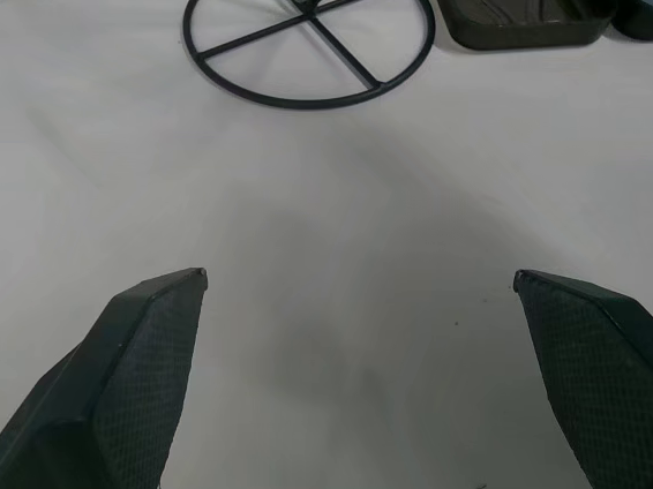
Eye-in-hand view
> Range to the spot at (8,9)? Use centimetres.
24.1 cm.
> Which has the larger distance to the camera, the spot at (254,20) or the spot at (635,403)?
The spot at (254,20).
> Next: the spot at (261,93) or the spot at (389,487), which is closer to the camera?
The spot at (389,487).
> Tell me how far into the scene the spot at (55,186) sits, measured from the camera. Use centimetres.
18.8 cm.
